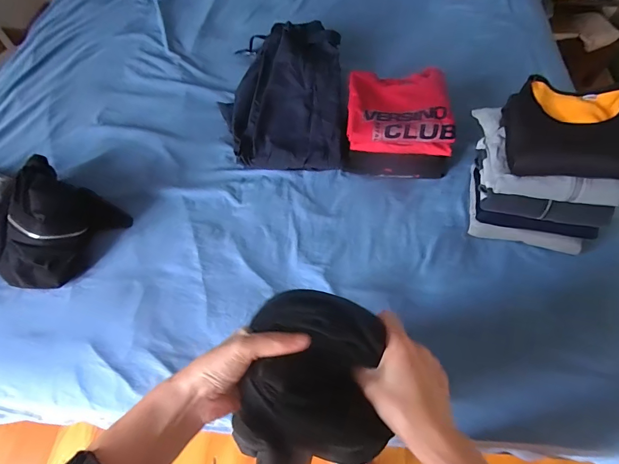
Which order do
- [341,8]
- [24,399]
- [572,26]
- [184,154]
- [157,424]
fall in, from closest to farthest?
1. [157,424]
2. [24,399]
3. [184,154]
4. [341,8]
5. [572,26]

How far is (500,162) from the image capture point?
2.413 ft

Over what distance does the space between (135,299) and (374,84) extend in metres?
0.829

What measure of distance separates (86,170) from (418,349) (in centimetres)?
97.4

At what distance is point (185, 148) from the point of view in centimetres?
104.5

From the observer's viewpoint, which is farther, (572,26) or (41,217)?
(572,26)

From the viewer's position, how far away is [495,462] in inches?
50.81

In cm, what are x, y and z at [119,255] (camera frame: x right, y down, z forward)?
(-43.8, 5.5, 83.7)

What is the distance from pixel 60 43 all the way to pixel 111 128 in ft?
1.572

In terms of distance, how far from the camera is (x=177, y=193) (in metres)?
0.952

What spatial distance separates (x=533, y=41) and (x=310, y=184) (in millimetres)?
1057

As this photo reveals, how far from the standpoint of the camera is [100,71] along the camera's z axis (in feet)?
3.923

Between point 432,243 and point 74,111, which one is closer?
point 432,243

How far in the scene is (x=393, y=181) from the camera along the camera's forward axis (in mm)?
972

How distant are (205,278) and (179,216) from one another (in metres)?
0.191

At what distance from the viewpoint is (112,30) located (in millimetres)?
1311

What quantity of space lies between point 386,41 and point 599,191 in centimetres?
96.0

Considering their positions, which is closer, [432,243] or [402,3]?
[432,243]

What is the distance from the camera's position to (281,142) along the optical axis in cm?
98.1

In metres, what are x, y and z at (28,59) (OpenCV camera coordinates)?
(-0.937, -0.574, 1.207)

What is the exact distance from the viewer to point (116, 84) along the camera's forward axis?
1159 millimetres

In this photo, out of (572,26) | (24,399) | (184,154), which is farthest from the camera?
(572,26)

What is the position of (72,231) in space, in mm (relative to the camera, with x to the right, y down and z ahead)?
(-527, -2, 805)
